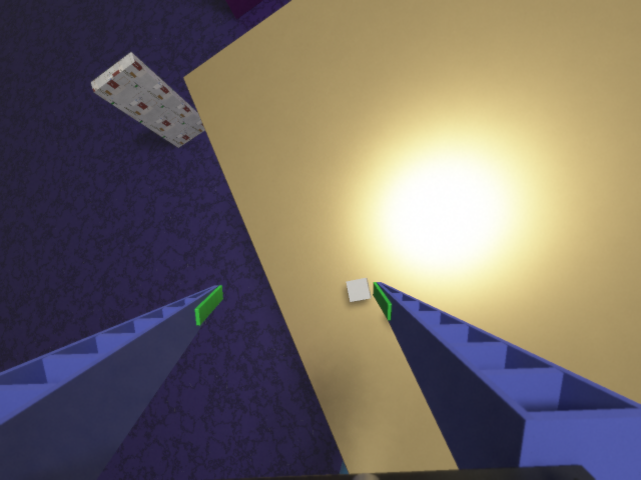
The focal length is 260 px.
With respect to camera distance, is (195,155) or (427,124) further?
(195,155)

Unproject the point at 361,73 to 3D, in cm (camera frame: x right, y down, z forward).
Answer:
(8.1, -33.1, 50.9)

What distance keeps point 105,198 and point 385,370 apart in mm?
2081

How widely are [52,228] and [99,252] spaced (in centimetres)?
50.3

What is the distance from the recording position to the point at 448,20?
0.482m

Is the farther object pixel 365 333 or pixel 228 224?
pixel 228 224

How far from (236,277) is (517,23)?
1358 mm

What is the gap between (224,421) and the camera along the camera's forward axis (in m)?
1.269

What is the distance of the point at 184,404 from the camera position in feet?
4.384

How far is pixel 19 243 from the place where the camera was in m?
1.856

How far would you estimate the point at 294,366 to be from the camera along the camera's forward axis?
4.033 ft

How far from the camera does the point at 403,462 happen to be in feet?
1.261

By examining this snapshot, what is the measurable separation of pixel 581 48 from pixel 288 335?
4.229ft

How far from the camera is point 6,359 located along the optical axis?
1.700 meters

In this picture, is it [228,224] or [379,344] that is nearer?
[379,344]

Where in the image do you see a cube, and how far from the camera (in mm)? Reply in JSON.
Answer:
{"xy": [359, 289], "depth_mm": 410}

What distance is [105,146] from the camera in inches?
70.92

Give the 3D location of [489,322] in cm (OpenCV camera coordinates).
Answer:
(25.5, 12.5, 38.7)
